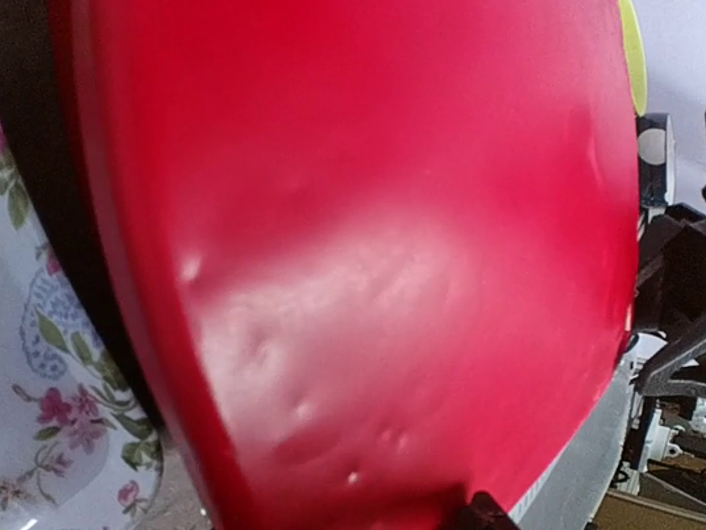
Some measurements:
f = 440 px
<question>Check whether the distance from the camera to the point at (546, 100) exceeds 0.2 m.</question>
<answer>Nope</answer>
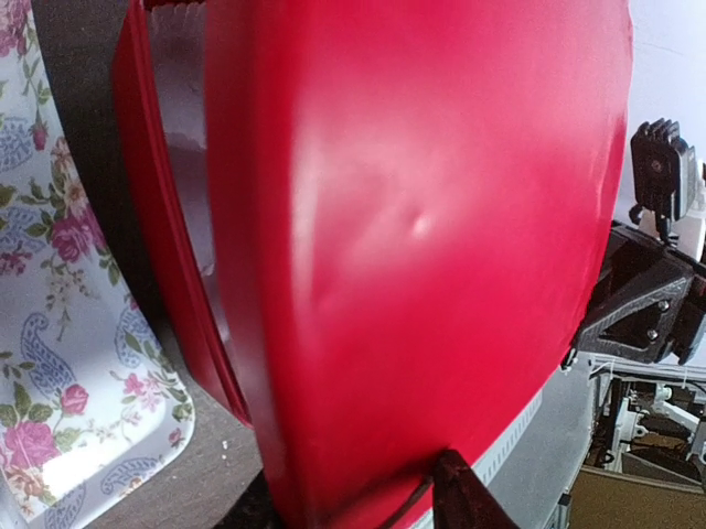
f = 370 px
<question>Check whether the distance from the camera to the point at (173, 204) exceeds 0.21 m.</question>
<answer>Nope</answer>
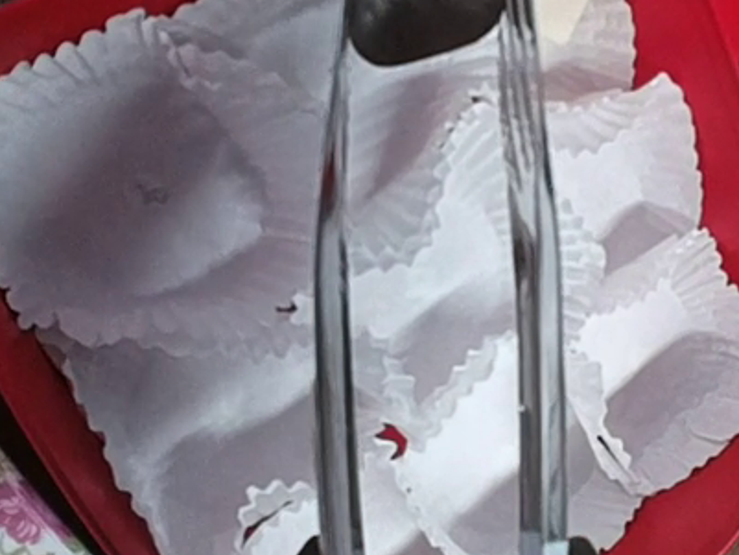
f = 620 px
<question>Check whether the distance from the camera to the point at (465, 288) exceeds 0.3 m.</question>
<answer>Nope</answer>
